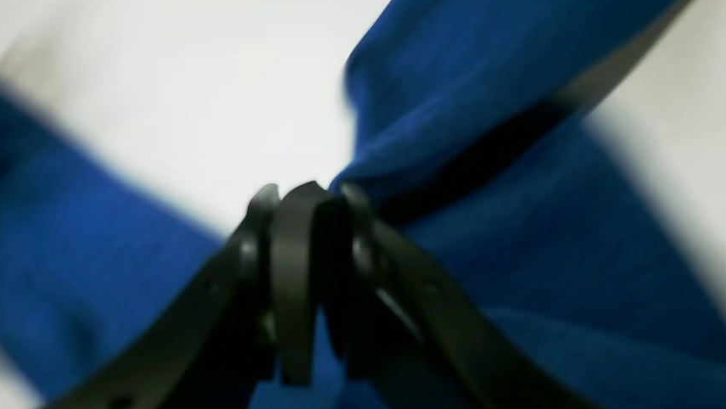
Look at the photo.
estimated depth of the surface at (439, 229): 17 centimetres
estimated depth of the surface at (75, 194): 28 centimetres
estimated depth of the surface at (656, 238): 15 centimetres
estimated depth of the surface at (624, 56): 16 centimetres
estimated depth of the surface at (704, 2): 16 centimetres
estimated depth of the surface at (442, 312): 7 centimetres
